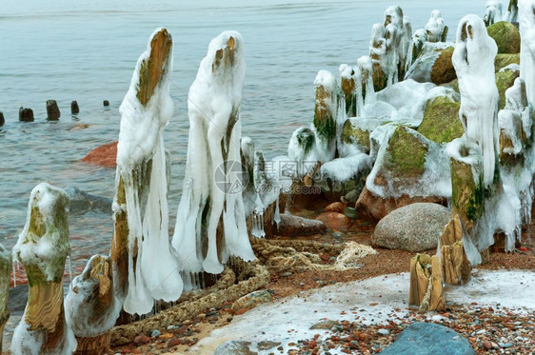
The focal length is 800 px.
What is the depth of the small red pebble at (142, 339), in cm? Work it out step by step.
Endpoints: (134, 339), (150, 339)
Physical size: about 14.1 cm
Apparent size = 150 - 134 = 16 px
Depth = focal length * physical size / apparent size = 800 * 14.1 / 16 = 705.0 cm
